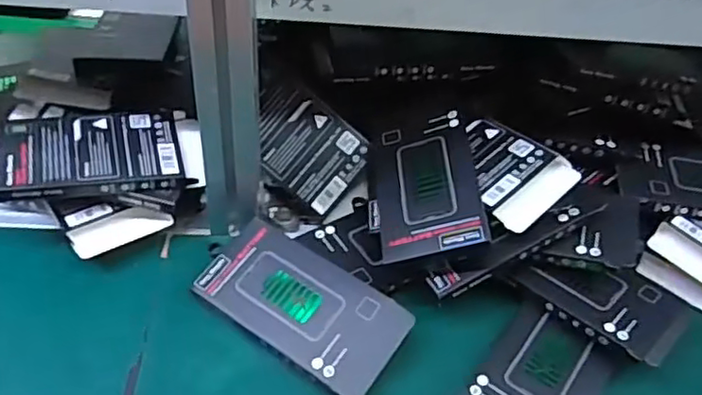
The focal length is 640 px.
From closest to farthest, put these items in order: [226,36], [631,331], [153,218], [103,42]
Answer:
[226,36]
[631,331]
[153,218]
[103,42]

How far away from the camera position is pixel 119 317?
0.460 m

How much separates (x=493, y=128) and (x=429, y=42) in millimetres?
127

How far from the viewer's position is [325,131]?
538 millimetres

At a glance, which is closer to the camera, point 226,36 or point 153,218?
point 226,36

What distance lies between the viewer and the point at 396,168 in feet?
1.646

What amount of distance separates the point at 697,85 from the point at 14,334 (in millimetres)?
618

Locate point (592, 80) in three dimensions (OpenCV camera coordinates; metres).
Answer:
(0.216, -0.105, 0.572)

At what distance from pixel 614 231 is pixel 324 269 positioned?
0.728 ft

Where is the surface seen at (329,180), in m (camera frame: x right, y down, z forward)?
(-0.018, -0.015, 0.539)

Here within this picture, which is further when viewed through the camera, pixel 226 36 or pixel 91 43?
pixel 91 43

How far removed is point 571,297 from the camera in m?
0.475

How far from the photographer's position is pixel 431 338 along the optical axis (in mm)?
454

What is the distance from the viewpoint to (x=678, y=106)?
22.88 inches

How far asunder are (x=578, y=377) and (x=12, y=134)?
0.453m

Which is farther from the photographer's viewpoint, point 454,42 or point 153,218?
point 454,42

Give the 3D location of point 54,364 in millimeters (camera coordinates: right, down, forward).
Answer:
(-202, 114, 435)

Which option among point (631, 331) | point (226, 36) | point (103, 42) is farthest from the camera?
point (103, 42)

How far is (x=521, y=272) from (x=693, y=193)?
0.170 m

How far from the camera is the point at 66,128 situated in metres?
0.504

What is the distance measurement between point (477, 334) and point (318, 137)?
206 millimetres

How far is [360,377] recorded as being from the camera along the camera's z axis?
43.5cm

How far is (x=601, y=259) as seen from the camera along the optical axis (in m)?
0.472
